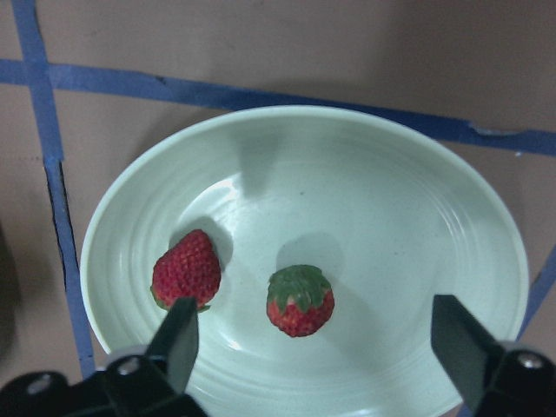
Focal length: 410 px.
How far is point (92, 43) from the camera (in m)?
0.15
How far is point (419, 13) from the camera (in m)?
0.14
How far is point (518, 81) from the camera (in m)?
0.15
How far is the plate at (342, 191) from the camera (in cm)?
16.8
